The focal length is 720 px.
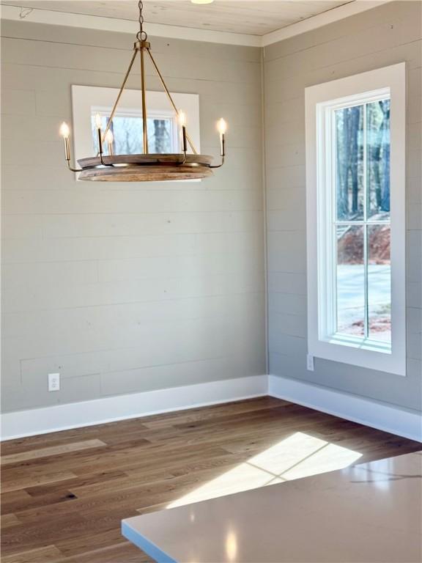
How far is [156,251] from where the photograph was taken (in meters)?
5.05

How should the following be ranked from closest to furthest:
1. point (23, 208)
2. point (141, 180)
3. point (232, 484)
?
point (141, 180) < point (232, 484) < point (23, 208)

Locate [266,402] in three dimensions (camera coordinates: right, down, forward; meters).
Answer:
(0.41, 0.90, 5.32)

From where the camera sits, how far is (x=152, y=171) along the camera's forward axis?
2.38 meters

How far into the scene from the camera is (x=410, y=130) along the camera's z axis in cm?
413

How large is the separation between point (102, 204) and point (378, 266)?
1853 millimetres

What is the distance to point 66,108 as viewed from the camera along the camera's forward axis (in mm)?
4648

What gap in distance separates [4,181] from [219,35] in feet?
6.22

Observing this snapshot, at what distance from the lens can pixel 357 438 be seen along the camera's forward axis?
436 cm

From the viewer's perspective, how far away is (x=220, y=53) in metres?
5.21

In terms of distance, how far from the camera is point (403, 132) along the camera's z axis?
416 centimetres

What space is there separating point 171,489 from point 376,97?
8.64ft

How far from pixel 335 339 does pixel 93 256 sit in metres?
1.73

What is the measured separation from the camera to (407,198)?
13.7ft

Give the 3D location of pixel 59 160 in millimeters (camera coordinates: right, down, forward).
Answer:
(-977, -783, 4641)

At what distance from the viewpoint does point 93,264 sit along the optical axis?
4.81 meters

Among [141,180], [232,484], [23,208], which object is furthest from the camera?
[23,208]

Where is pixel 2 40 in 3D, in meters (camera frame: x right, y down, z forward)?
(-1.28, -1.48, 4.42)

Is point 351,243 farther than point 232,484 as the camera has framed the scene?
Yes

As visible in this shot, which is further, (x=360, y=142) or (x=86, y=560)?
(x=360, y=142)

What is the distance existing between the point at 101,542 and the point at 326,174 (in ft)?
9.47

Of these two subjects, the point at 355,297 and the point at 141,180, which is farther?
the point at 355,297

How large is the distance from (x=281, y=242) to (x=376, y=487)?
4.05 meters
